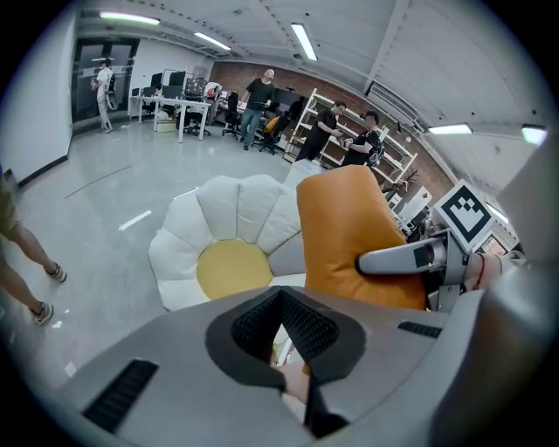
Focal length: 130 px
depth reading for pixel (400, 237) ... 13.7cm.
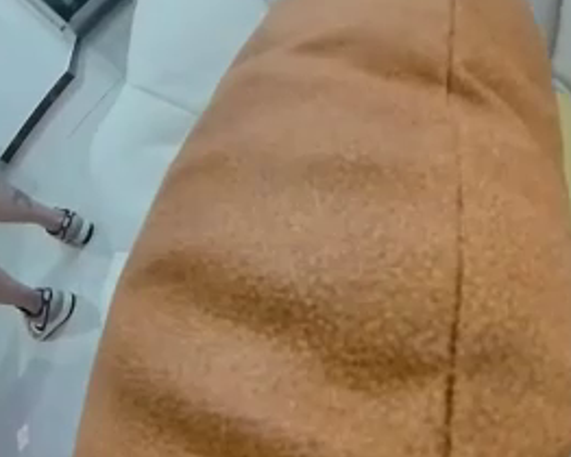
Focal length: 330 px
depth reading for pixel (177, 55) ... 35.8cm.
